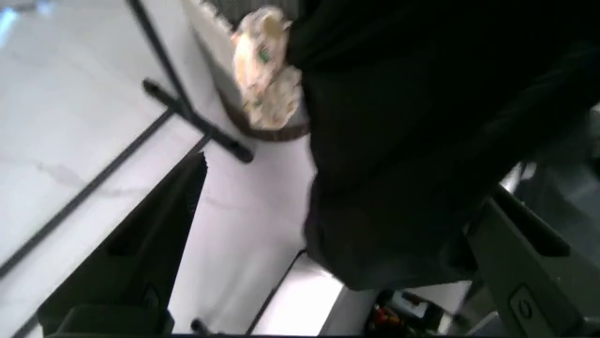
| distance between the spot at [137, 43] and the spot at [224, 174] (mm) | 554 |
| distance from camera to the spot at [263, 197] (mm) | 829 |
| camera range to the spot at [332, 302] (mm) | 501 |
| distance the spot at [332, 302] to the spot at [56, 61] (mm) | 1063 |
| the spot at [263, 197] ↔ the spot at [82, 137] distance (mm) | 542 |
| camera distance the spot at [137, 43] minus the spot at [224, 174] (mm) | 146 |
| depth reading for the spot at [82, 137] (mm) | 855 |
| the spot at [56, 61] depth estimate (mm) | 930 |
